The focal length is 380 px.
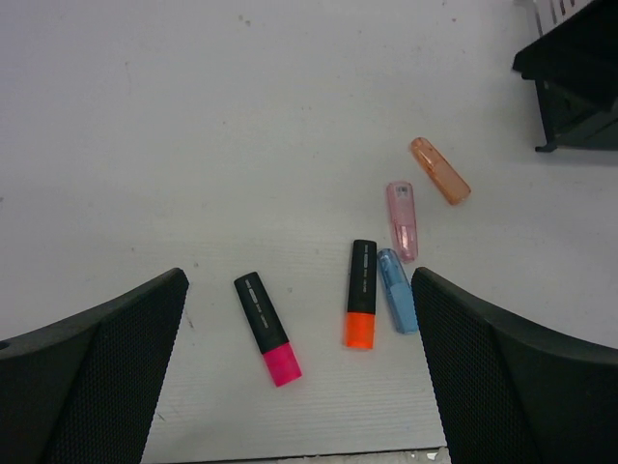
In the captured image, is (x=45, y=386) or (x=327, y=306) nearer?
(x=45, y=386)

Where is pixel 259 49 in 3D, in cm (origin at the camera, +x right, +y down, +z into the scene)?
(-6.4, -21.1, 42.8)

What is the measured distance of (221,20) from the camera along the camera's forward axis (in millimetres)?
431

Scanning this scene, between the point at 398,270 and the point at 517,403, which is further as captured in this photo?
the point at 398,270

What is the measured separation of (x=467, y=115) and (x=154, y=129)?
0.354 metres

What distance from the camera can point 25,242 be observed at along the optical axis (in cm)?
34.3

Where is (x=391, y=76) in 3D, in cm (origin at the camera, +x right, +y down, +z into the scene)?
(9.1, -18.7, 44.3)

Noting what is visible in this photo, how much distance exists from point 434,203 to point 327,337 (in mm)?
184

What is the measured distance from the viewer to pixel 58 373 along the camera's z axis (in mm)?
77

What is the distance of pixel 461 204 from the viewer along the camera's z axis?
1.359ft

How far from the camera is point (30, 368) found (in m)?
0.070

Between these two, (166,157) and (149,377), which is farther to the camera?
(166,157)

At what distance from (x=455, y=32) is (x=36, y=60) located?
48.2cm

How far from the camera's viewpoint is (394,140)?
1.386ft

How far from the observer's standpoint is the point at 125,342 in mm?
104

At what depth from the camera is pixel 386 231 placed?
1.294 ft

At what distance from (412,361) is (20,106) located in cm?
46.4

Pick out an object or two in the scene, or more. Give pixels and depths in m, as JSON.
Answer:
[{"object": "light-blue highlighter", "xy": [396, 289], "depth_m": 0.369}, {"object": "pale-pink highlighter", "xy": [402, 219], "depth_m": 0.387}, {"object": "pink-capped highlighter", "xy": [266, 329], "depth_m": 0.340}, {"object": "orange-capped highlighter", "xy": [360, 293], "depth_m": 0.360}, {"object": "peach highlighter", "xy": [439, 170], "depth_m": 0.408}]
